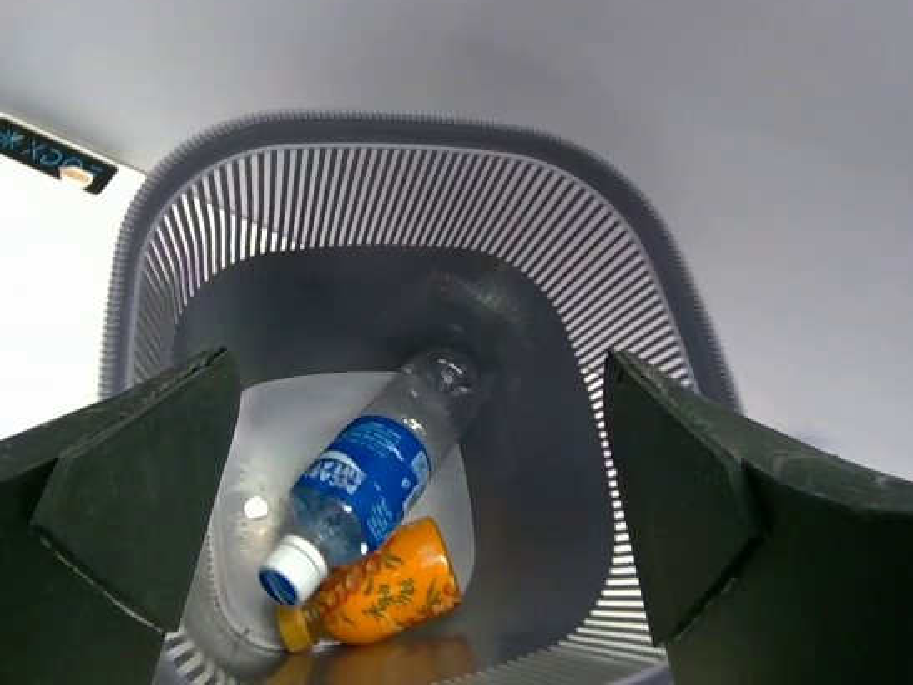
What's the real length of the orange bottle seen at x=404, y=585, longest dimension? Best guess, 12 centimetres.
Before I do anything, I need to know how wide the orange bottle seen at x=404, y=585 is. About 5 centimetres, judging by the image.
Depth of the orange bottle seen at x=404, y=585 from the viewer? 41 centimetres from the camera.
